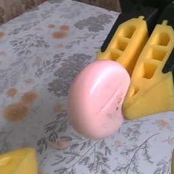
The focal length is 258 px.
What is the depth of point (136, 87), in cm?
16.2
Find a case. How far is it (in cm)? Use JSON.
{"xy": [98, 99], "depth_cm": 14.6}
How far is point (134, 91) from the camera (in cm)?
16.2
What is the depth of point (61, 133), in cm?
43.6
